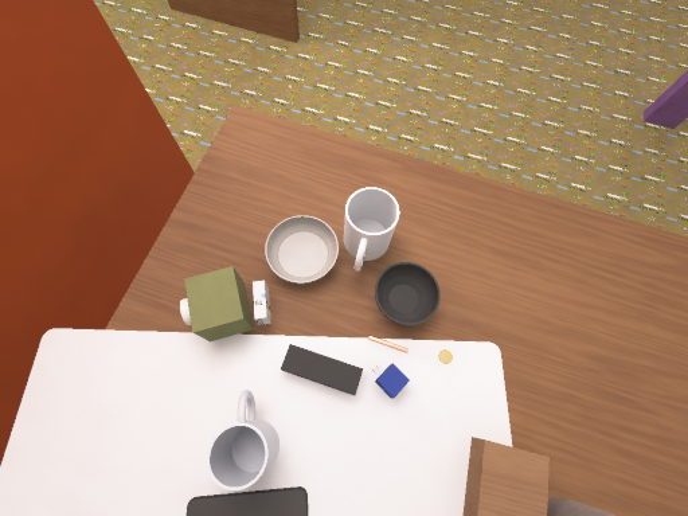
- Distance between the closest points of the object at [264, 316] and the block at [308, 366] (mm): 46
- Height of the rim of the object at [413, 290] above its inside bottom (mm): 33
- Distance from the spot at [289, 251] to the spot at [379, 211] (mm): 156
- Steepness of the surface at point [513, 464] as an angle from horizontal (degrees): 0
